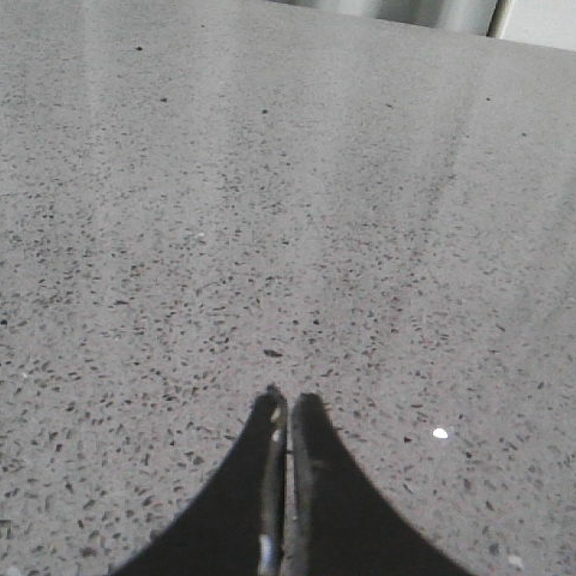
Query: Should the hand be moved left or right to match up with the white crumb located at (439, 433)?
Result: right
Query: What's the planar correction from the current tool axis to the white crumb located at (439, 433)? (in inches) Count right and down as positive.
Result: (1.8, 1.4)
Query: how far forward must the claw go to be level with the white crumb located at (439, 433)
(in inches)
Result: 1.9
